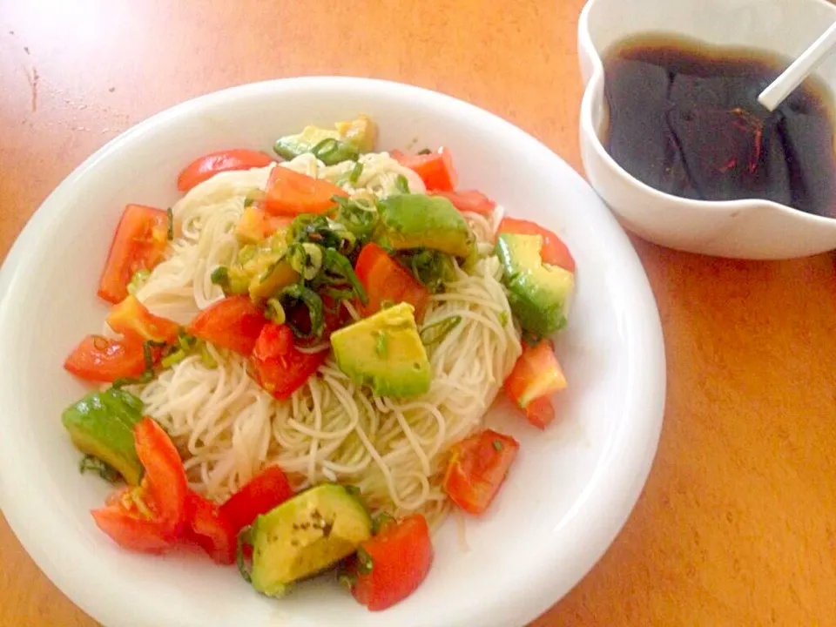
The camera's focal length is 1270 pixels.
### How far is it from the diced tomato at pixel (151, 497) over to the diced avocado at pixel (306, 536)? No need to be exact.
roughly 6 cm

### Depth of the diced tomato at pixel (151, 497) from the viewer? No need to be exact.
roughly 45 cm

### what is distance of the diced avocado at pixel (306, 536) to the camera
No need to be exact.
roughly 43 cm

